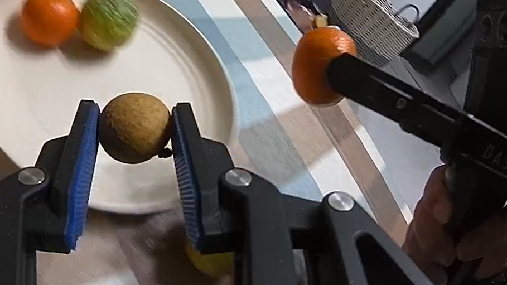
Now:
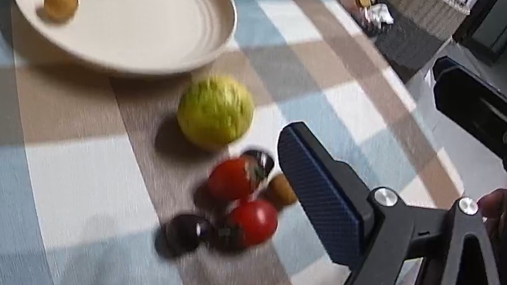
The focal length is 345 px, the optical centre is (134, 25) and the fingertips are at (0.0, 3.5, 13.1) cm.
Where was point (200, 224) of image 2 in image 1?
out of view
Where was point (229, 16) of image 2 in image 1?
[227, 102]
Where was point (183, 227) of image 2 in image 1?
out of view
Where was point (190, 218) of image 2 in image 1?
out of view
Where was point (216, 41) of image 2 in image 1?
[214, 134]
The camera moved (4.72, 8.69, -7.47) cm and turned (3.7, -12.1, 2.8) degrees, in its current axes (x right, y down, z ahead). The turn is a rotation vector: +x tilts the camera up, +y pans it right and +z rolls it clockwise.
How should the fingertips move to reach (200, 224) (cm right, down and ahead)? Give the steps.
Same point in image 1: out of view, so can't triangulate
Depth by eye ≈ 17.6 cm
Right of the camera ≈ 3.9 cm
Down from the camera ≈ 11.7 cm
From the fingertips = (right, down, depth) - fingertips = (3.9, 11.7, 17.6) - (0.0, 3.5, 13.1) = (3.9, 8.2, 4.5) cm
If I closed now, would that point be between the fingertips? no
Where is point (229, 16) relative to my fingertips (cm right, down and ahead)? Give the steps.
Same point in image 1: (227, 102)
Lens distortion: small
Without the rotation = (227, 102) rotated by (-3.7, 12.1, -2.8) degrees = (318, 127)
Parallax in y = 127 - 16 = 111 px
Pixels from centre = 127 - 25 = 102 px
Depth = (focal length · move down - pixels from centre · move ahead) / parallax = (345 · 8.69 - 102 · (-7.47)) / 111 = (2998.05 - (-761.94)) / 111 = 3759.99 / 111 = 33.9 cm
Right of the camera ≈ 9.6 cm
Down from the camera ≈ -0.9 cm
From the fingertips = (right, down, depth) - fingertips = (9.6, -0.9, 33.9) - (0.0, 3.5, 13.1) = (9.6, -4.4, 20.8) cm
If I closed now, would that point be between the fingertips? no
